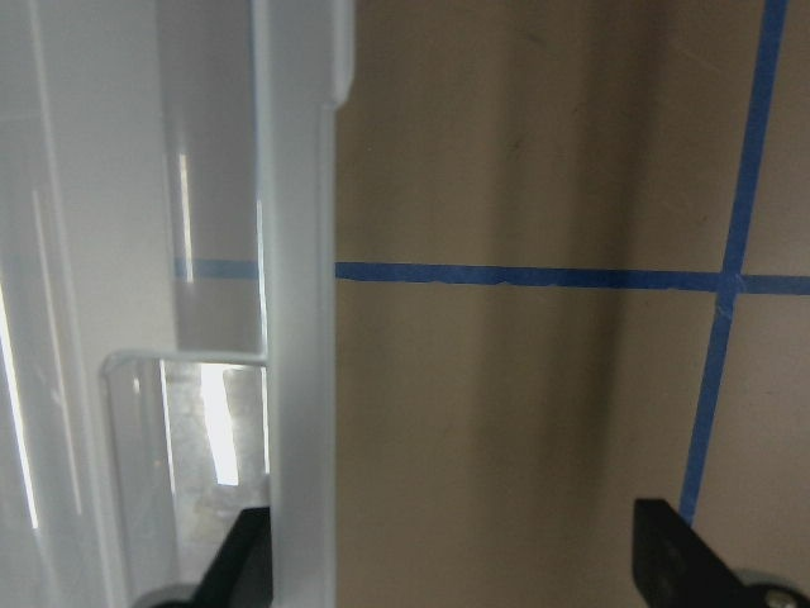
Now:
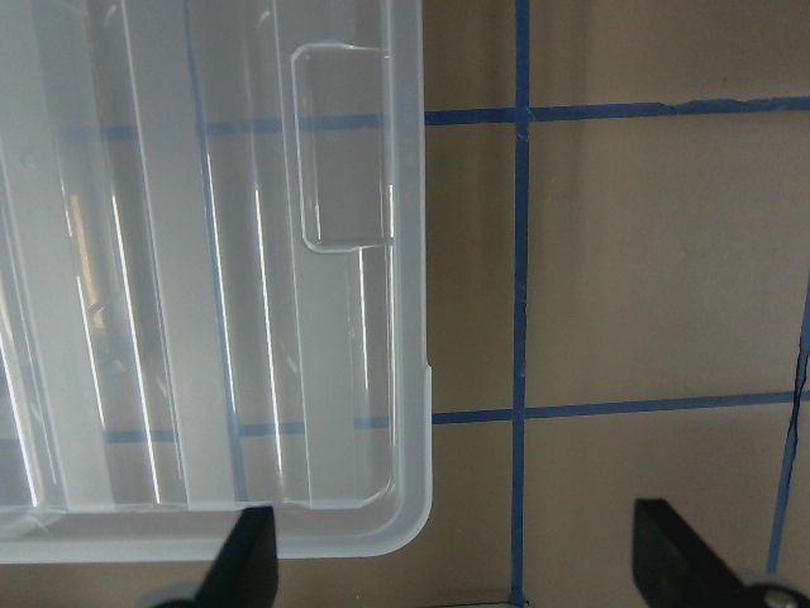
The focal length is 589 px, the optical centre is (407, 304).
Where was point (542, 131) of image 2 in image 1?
[753, 306]
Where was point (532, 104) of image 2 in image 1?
[745, 270]
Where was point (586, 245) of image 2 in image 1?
[789, 455]
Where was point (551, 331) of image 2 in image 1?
[720, 555]
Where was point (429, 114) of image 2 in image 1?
[597, 272]
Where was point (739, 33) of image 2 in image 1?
out of view
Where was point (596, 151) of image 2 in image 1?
out of view
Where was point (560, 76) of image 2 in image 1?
[792, 236]
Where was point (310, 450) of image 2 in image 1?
out of view
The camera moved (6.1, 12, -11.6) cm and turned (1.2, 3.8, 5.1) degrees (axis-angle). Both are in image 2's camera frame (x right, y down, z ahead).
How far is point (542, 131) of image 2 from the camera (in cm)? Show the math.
Same point in image 1: (753, 306)
Lens distortion: small
Without the rotation = (753, 306) rotated by (-1.2, -3.8, -5.1) degrees = (702, 290)
Disparity in x = 702 - 542 = 160 px
Pixels from centre = 702 - 407 = 295 px
Depth = (focal length · move right - pixels from centre · move ahead) / disparity = (589 · 6.1 - 295 · (-11.6)) / 160 = (3592.9 - (-3422)) / 160 = 7014.9 / 160 = 43.8 cm
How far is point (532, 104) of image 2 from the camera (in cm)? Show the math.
Same point in image 1: (745, 270)
Lens distortion: small
Without the rotation = (745, 270) rotated by (-1.2, -3.8, -5.1) degrees = (691, 256)
Disparity in x = 691 - 532 = 159 px
Pixels from centre = 691 - 407 = 284 px
Depth = (focal length · move right - pixels from centre · move ahead) / disparity = (589 · 6.1 - 284 · (-11.6)) / 159 = (3592.9 - (-3294.4)) / 159 = 6887.3 / 159 = 43.3 cm
